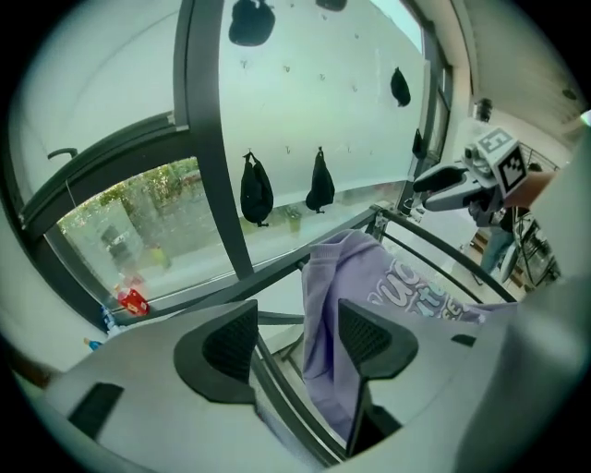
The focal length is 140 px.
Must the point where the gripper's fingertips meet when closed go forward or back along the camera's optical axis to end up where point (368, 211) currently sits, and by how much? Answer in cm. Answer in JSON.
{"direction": "forward", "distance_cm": 16.4}

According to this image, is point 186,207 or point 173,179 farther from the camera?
point 186,207

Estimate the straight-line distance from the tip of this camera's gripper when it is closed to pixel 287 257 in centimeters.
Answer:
9.4

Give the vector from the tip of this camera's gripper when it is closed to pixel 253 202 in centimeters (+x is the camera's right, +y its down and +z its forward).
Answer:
(-16.7, -16.6, 36.2)

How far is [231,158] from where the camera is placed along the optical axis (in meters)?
0.400

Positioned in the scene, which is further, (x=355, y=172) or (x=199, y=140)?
(x=355, y=172)

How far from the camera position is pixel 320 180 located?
587 mm

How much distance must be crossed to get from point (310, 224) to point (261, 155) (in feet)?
1.587

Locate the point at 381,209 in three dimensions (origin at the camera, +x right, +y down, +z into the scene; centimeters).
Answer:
(18.1, -5.5, 27.4)

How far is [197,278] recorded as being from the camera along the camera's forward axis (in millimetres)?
577

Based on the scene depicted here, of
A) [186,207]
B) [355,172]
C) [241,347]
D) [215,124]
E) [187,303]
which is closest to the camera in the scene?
[241,347]

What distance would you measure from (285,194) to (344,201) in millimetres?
456

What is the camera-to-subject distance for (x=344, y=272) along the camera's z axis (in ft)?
0.529

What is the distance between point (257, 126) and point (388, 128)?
829 mm

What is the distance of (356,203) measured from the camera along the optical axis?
3.124 feet

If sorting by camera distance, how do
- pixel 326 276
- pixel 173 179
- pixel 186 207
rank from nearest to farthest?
1. pixel 326 276
2. pixel 173 179
3. pixel 186 207

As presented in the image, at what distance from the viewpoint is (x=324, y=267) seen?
0.158 metres

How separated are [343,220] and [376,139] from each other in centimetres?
57.1

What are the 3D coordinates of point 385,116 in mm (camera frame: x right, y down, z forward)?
(525, -711, 605)

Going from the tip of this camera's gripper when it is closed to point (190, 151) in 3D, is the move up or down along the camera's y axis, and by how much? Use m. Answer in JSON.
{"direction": "up", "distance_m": 0.268}

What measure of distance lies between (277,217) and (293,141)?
0.346 m

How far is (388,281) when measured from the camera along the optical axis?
0.126 metres

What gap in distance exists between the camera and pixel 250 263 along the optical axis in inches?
21.88

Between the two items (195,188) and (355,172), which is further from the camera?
(355,172)

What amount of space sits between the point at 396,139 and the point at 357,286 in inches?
46.08

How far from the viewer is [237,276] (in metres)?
0.558

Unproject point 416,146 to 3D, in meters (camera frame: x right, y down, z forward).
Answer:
(1.083, -0.807, 0.912)
